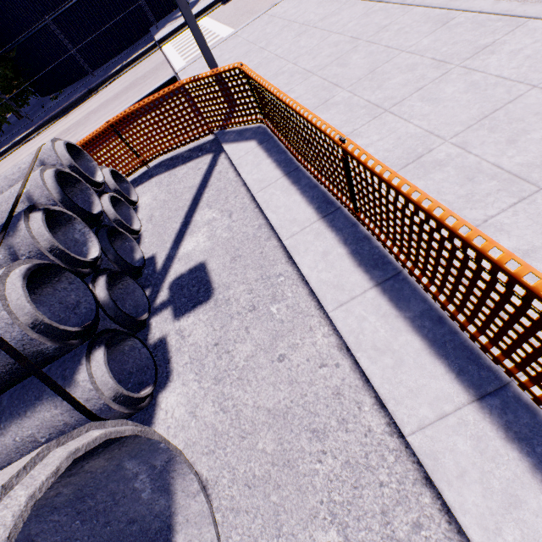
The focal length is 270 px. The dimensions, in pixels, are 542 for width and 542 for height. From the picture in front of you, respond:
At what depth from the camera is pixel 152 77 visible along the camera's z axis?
12242 millimetres

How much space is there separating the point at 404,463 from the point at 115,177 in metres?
7.12

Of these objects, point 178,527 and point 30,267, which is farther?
point 30,267

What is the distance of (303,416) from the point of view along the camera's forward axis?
2.65 m

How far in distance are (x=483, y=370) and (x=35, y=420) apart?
4248mm

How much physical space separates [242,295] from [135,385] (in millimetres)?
1801

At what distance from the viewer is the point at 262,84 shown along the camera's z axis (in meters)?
4.05

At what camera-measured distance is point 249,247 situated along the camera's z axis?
163 inches

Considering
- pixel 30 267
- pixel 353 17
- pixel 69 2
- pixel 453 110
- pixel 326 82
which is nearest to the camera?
pixel 30 267

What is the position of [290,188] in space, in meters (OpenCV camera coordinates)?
(0.31, -1.29, 4.25)

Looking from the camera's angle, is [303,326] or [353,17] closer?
[303,326]

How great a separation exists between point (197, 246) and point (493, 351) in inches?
159

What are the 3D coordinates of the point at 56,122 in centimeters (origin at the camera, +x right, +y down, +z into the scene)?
(-1211, -839, 1529)

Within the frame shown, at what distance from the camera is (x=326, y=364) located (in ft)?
9.25

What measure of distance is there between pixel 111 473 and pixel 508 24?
7956mm

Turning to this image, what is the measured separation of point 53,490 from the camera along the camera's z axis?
2.36m

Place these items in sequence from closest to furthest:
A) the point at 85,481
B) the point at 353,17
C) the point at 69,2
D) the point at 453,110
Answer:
the point at 85,481 → the point at 453,110 → the point at 353,17 → the point at 69,2

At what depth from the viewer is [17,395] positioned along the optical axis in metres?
2.94

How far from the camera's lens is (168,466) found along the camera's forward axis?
2516mm

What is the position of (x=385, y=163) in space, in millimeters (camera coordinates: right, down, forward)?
(1591, -1497, 3758)

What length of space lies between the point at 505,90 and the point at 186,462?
19.2 feet

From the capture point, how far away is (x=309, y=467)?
2418mm
